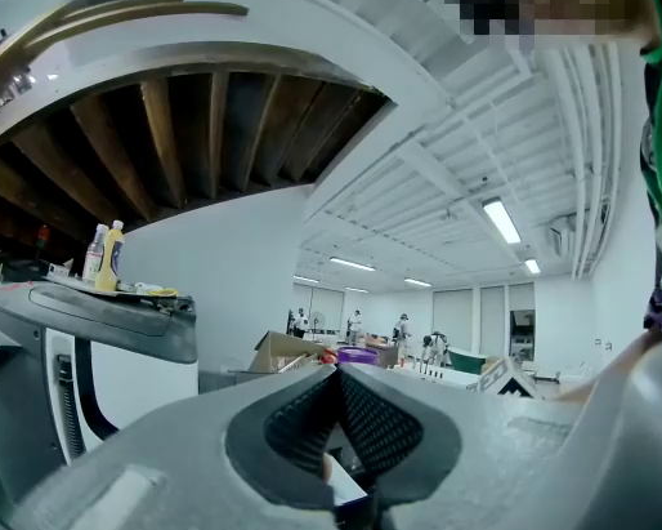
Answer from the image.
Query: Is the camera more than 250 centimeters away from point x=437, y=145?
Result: No.
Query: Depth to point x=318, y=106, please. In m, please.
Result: 1.088
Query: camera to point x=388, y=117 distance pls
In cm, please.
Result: 107.6
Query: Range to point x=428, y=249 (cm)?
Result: 365.1
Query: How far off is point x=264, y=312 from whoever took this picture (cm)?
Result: 168.7
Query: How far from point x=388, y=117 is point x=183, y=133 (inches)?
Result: 48.7
